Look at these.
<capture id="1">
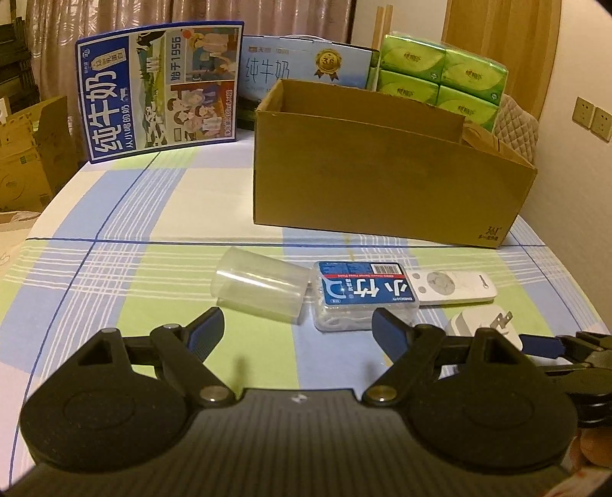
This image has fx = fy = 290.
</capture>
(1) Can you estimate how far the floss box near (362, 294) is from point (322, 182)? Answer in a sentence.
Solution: The distance of point (322, 182) from the floss box near (362, 294) is about 12.0cm.
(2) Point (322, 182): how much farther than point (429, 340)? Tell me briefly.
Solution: The range offset of point (322, 182) beyond point (429, 340) is 18.7cm.
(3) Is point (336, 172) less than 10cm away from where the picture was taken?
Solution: no
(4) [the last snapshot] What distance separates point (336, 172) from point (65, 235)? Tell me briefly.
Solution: The estimated distance from point (65, 235) to point (336, 172) is 32.2cm.
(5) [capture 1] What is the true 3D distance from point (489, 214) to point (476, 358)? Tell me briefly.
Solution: The distance separating point (489, 214) and point (476, 358) is roughly 29.0cm.
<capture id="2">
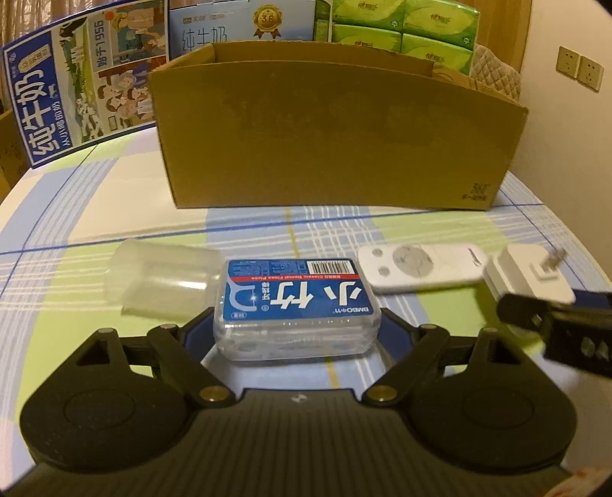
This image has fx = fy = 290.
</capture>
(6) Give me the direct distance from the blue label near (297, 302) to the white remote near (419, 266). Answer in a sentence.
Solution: The distance separating the blue label near (297, 302) and the white remote near (419, 266) is roughly 10.5cm.
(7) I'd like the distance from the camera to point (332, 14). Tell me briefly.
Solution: Point (332, 14) is at a depth of 39.1cm.
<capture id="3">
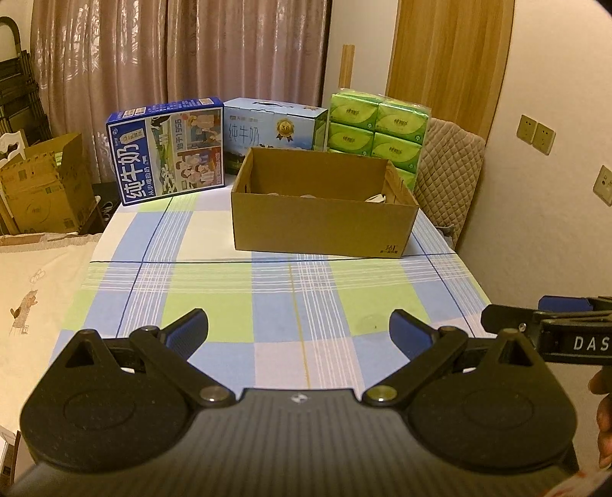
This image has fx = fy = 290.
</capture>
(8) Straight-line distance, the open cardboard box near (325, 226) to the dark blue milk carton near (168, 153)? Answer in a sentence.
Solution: A straight line from the open cardboard box near (325, 226) to the dark blue milk carton near (168, 153) would be 40.2cm long.
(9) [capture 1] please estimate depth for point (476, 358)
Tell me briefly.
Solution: Measured from the camera, point (476, 358) is 7.1cm away.
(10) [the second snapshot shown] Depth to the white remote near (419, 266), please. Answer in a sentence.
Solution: From where the picture was taken, the white remote near (419, 266) is about 18.9cm away.
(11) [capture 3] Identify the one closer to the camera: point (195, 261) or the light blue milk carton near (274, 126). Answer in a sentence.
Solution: In the comparison between point (195, 261) and the light blue milk carton near (274, 126), the closer to the camera is point (195, 261).
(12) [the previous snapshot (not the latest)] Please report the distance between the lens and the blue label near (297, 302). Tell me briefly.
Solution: The depth at the blue label near (297, 302) is 13.0cm.
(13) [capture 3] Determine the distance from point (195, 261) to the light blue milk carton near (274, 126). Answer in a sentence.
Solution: The distance of point (195, 261) from the light blue milk carton near (274, 126) is about 36.9cm.
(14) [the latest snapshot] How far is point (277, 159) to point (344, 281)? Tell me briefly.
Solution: Taking depth into account, point (277, 159) and point (344, 281) are 31.8cm apart.
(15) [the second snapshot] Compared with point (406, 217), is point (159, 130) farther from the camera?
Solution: no
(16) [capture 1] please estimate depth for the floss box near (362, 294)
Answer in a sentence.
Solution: The photo places the floss box near (362, 294) at a depth of 21.0cm.
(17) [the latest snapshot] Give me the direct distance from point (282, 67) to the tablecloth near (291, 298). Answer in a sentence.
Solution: Measured in 3D, the distance from point (282, 67) to the tablecloth near (291, 298) is 134.0cm.
